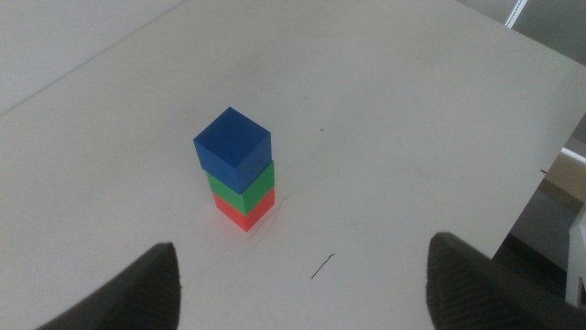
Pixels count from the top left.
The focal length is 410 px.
Side of the blue cube with respect to the end effector: left or right?
Left.
